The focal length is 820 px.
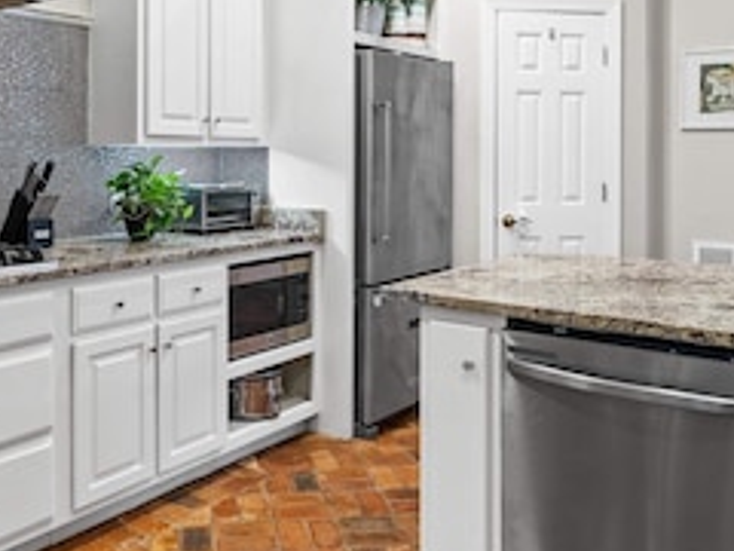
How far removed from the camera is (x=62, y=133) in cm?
318

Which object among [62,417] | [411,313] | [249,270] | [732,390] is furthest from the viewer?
[411,313]

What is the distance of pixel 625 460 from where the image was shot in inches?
76.2

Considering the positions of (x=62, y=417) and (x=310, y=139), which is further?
(x=310, y=139)

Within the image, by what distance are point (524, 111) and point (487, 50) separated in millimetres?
388

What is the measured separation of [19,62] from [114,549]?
1.79m

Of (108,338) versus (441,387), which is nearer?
(441,387)

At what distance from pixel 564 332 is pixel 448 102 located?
8.23 ft

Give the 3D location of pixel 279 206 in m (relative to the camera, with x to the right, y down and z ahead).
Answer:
(-0.43, -0.34, 3.84)

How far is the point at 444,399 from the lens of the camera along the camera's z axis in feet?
7.15

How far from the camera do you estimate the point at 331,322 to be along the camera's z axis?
3770mm

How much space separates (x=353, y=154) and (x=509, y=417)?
184 cm

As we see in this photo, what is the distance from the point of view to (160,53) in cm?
318

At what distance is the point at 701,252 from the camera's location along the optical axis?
4759mm

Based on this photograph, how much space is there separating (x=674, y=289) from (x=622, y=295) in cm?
22

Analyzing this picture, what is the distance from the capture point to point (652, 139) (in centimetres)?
474

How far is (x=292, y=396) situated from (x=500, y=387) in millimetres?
1886

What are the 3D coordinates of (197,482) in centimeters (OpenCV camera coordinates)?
(-68, 78, 327)

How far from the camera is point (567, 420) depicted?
6.54 feet

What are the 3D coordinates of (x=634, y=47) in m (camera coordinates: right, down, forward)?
(1.44, -1.27, 4.53)

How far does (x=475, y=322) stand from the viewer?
6.92ft

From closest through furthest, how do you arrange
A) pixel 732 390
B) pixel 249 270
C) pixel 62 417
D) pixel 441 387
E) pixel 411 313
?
pixel 732 390 < pixel 441 387 < pixel 62 417 < pixel 249 270 < pixel 411 313

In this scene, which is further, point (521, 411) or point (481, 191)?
point (481, 191)
